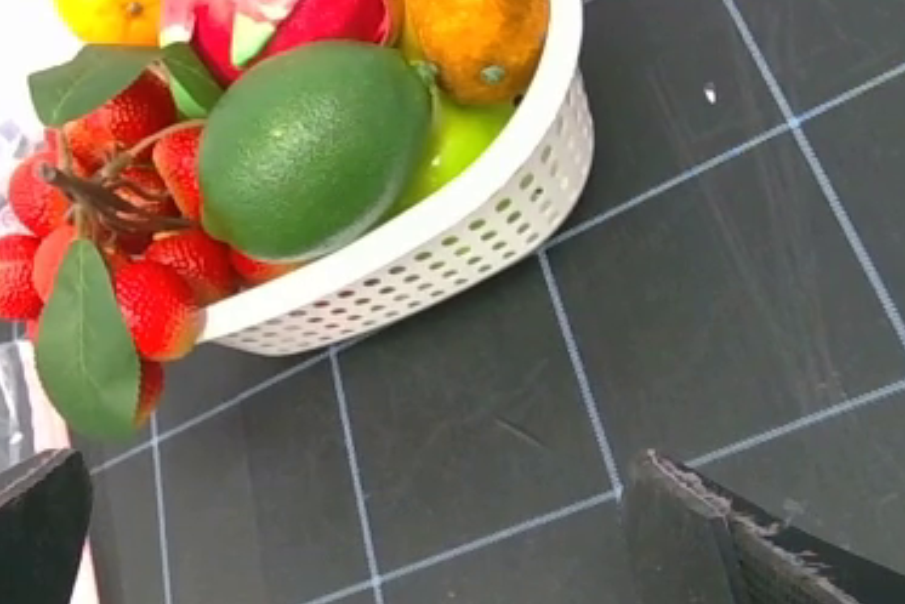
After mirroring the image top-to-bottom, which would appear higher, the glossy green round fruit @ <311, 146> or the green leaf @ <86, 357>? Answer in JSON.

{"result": "the green leaf"}

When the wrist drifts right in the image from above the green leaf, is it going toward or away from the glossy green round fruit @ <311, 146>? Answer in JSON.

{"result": "toward"}

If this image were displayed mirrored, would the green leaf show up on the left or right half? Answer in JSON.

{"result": "right"}

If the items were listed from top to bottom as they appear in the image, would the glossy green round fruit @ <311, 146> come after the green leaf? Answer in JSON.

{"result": "no"}

